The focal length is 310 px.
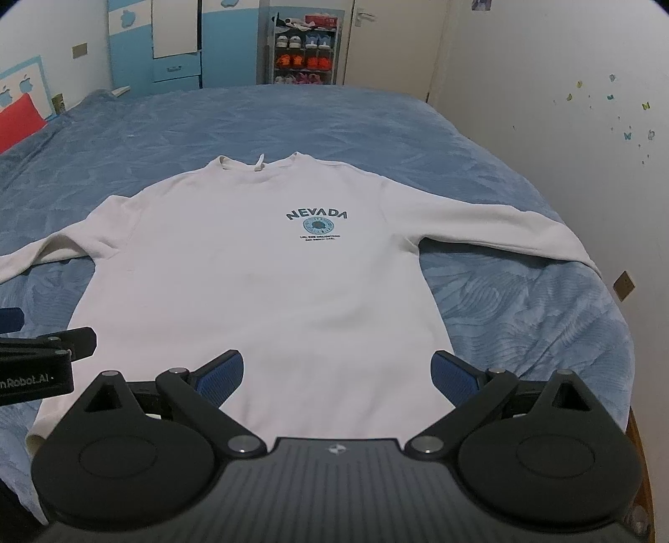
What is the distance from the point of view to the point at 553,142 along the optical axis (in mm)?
1197

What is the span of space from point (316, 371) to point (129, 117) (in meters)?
1.132

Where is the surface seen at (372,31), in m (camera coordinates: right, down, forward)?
(0.309, -2.109, 1.947)

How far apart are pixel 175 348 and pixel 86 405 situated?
0.898 feet

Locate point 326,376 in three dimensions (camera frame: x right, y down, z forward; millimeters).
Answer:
(-9, 91, 306)

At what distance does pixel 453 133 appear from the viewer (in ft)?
2.681

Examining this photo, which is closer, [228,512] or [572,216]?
[228,512]

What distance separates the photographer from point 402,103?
1002mm

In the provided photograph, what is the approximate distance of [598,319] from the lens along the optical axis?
33.2 cm

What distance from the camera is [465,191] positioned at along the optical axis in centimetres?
57.5

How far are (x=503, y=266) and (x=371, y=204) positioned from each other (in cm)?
24.2

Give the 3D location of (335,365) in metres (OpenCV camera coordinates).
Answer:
(0.000, 0.082, 0.314)

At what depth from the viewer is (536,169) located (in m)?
1.365

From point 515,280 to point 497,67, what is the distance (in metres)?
1.969

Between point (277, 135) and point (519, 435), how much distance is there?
0.802 m

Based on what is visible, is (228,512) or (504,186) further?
(504,186)

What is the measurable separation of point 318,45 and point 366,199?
2.197 metres

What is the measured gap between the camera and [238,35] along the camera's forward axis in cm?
149.9

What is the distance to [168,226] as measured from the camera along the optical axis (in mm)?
448

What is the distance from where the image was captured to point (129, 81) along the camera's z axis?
1.519 meters

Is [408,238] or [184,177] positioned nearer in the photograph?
[408,238]

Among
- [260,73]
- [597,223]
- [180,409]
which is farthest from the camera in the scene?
[260,73]

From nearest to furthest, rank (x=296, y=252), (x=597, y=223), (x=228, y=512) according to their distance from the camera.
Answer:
(x=228, y=512) < (x=296, y=252) < (x=597, y=223)
